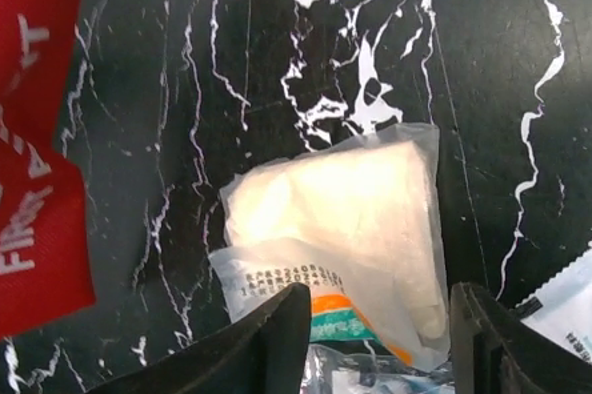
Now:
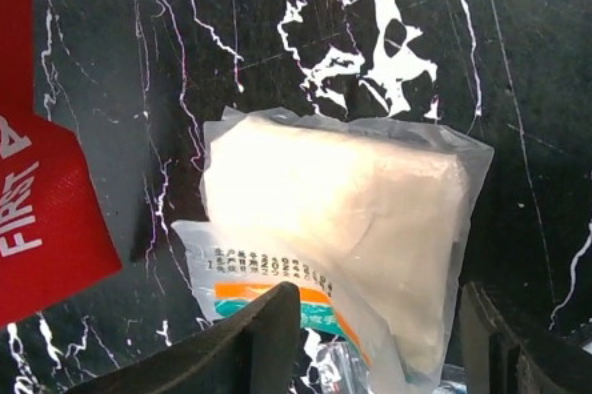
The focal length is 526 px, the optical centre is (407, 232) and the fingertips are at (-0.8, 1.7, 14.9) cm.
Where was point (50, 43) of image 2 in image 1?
[80, 88]
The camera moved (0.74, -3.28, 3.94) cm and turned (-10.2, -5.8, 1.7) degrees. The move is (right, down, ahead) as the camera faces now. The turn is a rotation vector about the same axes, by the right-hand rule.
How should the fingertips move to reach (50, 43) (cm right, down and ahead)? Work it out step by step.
Same point in image 1: (80, 88)
Lens distortion: small
Without the rotation = (80, 88) rotated by (10.2, 5.8, -1.7) degrees = (126, 2)
Parallax in x = 126 - 50 = 76 px
Pixels from centre = 126 - 407 = -281 px
Depth = (focal length · move right - pixels from centre · move ahead) / parallax = (526 · 0.74 - (-281) · 3.94) / 76 = (389.24 - (-1107.14)) / 76 = 1496.38 / 76 = 19.7 cm
Right of the camera ≈ -13.6 cm
Down from the camera ≈ -7.2 cm
From the fingertips = (right, down, depth) - fingertips = (-13.6, -7.2, 19.7) - (-0.8, 1.7, 14.9) = (-12.8, -8.9, 4.8) cm
Between the fingers? no
